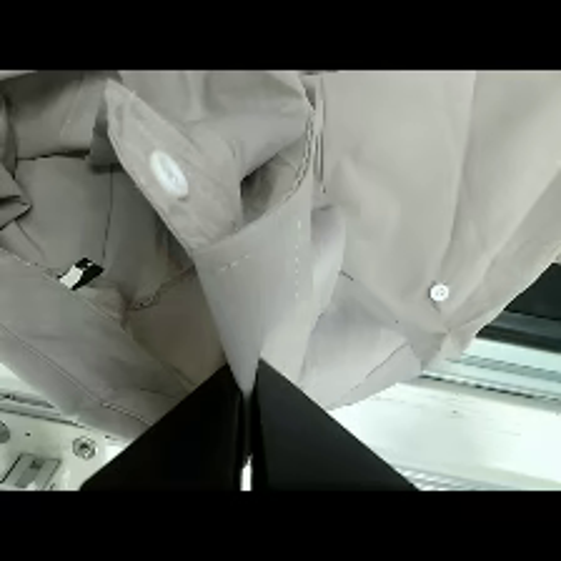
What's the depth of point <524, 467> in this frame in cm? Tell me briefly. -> I'd estimate 44.6 cm.
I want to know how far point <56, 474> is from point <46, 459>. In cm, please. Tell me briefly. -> Approximately 1.8 cm.
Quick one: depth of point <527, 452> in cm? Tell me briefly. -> Looks like 44.1 cm.
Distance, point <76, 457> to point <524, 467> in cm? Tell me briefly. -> Estimated: 35.5 cm.
